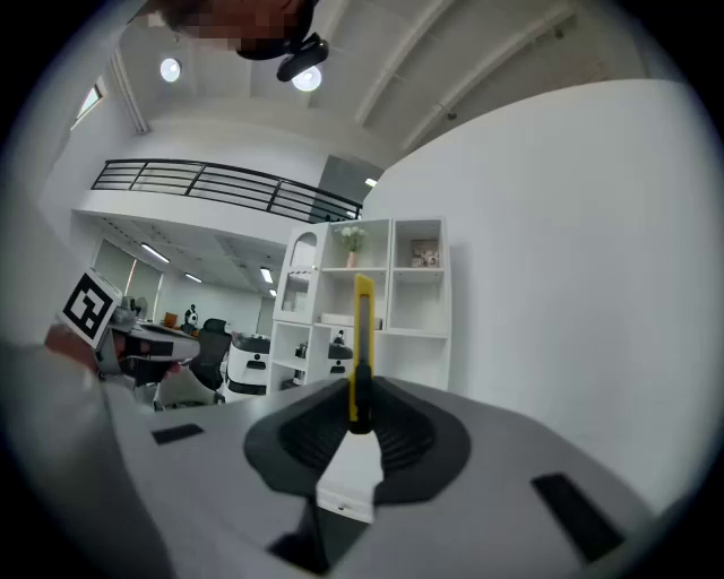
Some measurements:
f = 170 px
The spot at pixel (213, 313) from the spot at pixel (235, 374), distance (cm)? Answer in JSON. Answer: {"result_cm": 629}
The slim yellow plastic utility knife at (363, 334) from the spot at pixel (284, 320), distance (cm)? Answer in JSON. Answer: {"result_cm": 98}
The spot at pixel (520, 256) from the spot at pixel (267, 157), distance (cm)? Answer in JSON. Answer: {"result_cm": 414}
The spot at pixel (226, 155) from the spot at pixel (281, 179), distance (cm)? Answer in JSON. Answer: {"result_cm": 139}
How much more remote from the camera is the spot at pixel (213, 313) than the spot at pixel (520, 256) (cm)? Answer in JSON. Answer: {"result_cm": 472}
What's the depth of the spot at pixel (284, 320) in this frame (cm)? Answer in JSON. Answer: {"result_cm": 96}
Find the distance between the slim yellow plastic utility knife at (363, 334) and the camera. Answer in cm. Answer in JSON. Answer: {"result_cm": 11}
